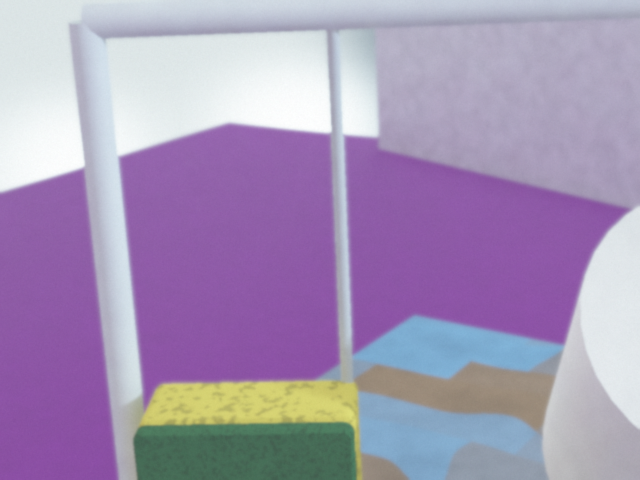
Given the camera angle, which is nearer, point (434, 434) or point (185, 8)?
point (185, 8)

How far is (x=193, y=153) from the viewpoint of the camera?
5.751 m

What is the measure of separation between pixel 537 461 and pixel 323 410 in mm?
475

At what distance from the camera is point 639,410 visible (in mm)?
290

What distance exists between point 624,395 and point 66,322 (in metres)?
3.392

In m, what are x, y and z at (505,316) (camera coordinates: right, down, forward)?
(0.571, 0.235, 3.441)

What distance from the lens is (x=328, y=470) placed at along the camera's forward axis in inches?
12.60

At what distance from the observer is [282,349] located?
10.742 feet

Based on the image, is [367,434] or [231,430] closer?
[231,430]

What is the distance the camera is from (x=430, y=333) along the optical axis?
0.991m

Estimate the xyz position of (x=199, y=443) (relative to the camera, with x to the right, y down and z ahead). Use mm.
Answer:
(-34, 58, 320)

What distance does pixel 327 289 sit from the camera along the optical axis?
374.0 cm

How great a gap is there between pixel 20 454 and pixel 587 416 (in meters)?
2.587

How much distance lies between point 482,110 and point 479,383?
13.877ft

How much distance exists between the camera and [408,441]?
0.803 metres

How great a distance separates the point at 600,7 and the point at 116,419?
190 mm

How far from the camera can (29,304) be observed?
373.1 cm

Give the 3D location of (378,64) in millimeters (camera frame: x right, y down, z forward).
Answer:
(289, -867, 5526)

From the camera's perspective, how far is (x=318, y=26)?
31.1 cm

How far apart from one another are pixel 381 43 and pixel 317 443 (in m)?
5.264
